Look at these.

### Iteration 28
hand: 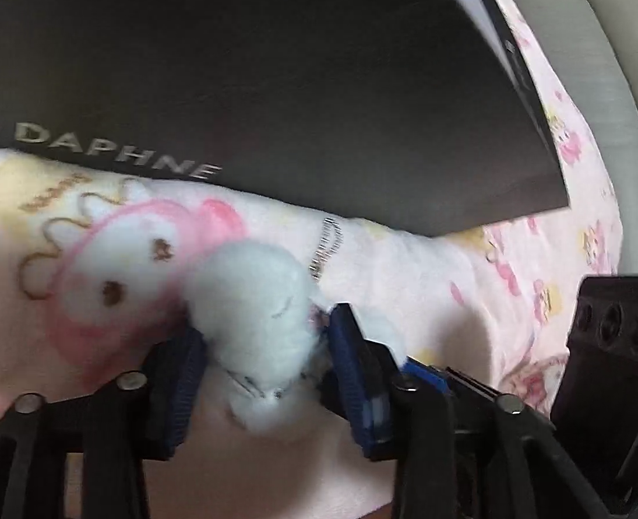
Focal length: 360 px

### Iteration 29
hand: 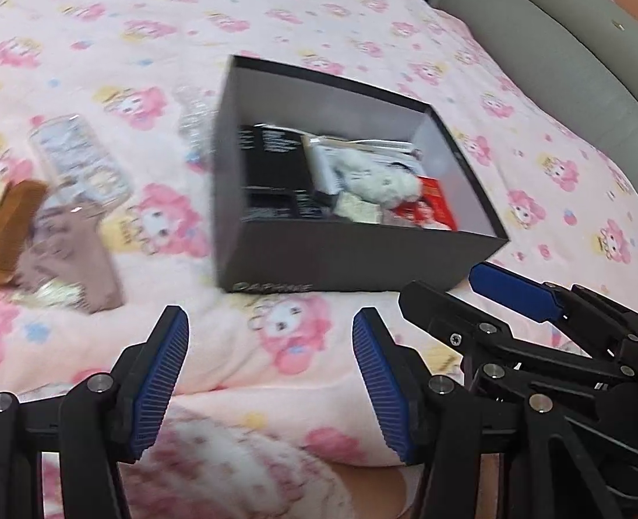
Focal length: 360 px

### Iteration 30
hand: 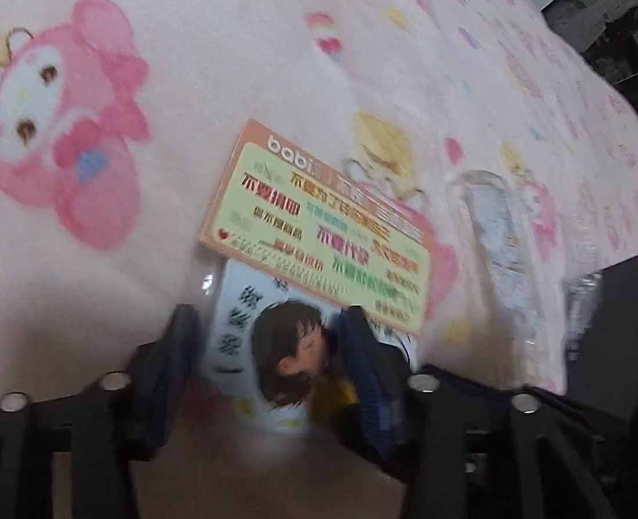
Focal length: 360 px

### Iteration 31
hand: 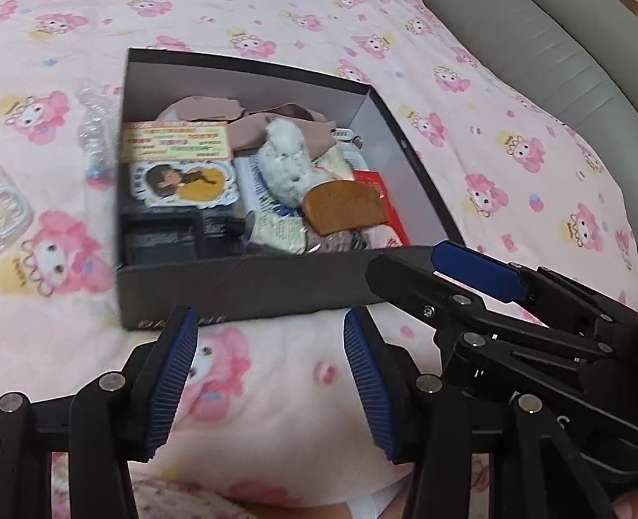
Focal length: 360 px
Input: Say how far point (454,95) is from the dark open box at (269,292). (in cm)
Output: ~58.7 cm.
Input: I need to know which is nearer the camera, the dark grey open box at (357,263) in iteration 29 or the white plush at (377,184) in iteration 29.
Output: The dark grey open box.
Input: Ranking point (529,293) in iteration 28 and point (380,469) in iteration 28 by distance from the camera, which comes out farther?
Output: Point (529,293) in iteration 28.
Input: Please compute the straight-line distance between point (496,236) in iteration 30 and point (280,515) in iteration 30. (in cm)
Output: ~19.0 cm.
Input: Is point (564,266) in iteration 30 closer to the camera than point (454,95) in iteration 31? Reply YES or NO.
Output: YES.
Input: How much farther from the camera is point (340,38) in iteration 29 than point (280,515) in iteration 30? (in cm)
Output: 60.2 cm.
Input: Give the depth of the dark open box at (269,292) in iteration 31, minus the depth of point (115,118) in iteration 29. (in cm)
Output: -9.4 cm.
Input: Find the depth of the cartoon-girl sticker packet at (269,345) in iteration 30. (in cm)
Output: ~11.2 cm.
